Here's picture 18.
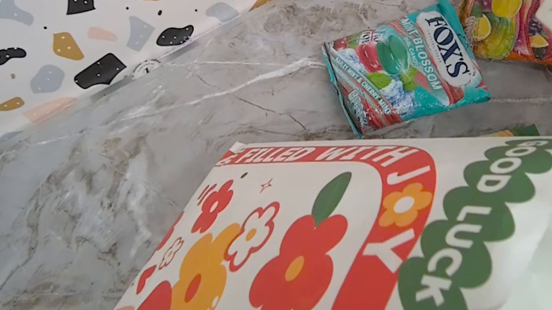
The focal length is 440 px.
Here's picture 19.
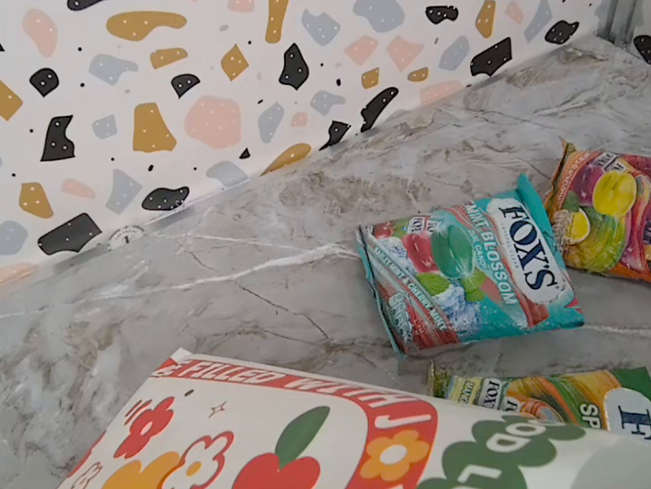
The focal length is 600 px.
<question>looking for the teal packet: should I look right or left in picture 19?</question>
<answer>right</answer>
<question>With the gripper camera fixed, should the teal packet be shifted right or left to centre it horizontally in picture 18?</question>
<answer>left</answer>
